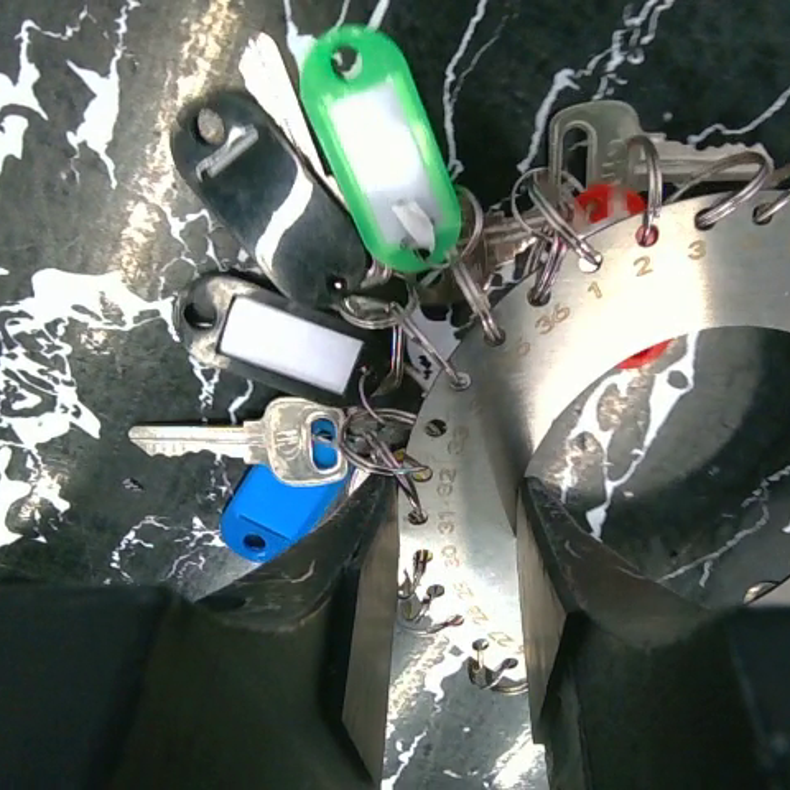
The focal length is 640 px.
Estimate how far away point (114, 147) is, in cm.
12.7
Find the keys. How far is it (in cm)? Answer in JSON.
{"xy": [216, 438], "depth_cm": 15.8}
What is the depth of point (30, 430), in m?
0.153
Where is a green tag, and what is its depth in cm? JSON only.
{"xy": [385, 145], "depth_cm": 11.8}
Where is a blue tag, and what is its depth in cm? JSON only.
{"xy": [272, 509], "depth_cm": 16.9}
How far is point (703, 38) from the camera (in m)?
0.132
